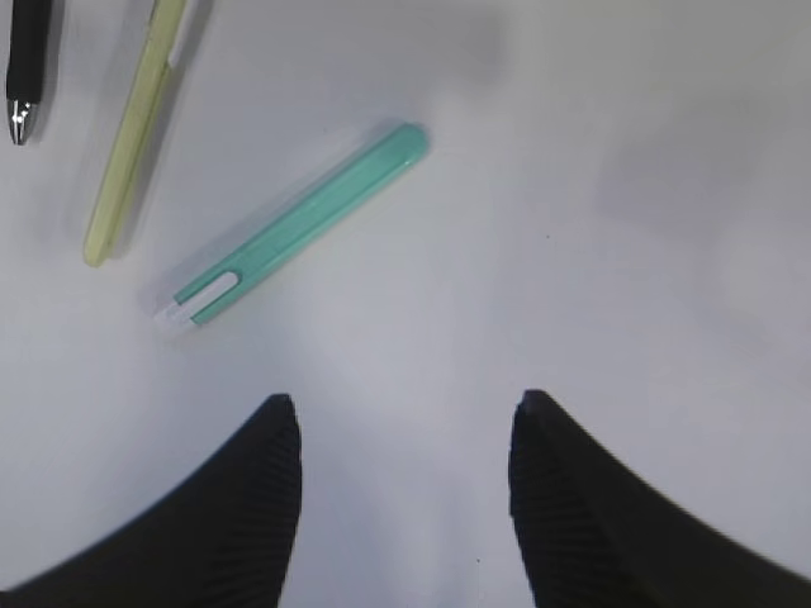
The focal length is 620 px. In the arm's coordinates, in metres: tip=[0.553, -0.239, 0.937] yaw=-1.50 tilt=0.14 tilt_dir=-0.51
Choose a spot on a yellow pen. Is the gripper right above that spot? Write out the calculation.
Yellow pen: at (132, 132)
Where the gripper would land: (368, 236)
Offset right in the image ≈ -0.085 m
Offset up in the image ≈ 0.043 m
Image right, in the arm's axes = (cos(yaw), sin(yaw)) = (cos(-1.50), sin(-1.50)) = (0.071, -0.997)
Image up, in the arm's axes = (-sin(yaw), cos(yaw)) = (0.997, 0.071)
Move = offset right × image right + offset up × image up = -0.085 × (0.071, -0.997) + 0.043 × (0.997, 0.071) = (0.037, 0.088) m
Goal = tip + move = (0.553, -0.239) + (0.037, 0.088) = (0.590, -0.151) m
Length of the move = √(0.037² + 0.088²) = 0.095 m
Lined up (within 0.02 m)? 0.095 ≥ 0.02, so no
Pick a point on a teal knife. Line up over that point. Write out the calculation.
Teal knife: at (298, 226)
Where the gripper would land: (368, 236)
Offset right in the image ≈ -0.028 m
Offset up in the image ≈ 0.007 m
Image right, in the arm's axes = (cos(yaw), sin(yaw)) = (cos(-1.50), sin(-1.50)) = (0.071, -0.997)
Image up, in the arm's axes = (-sin(yaw), cos(yaw)) = (0.997, 0.071)
Move = offset right × image right + offset up × image up = -0.028 × (0.071, -0.997) + 0.007 × (0.997, 0.071) = (0.005, 0.028) m
Goal = tip + move = (0.553, -0.239) + (0.005, 0.028) = (0.558, -0.211) m
Length of the move = √(0.005² + 0.028²) = 0.028 m
Lined up before the move (within 0.02 m)? 0.028 ≥ 0.02, so no
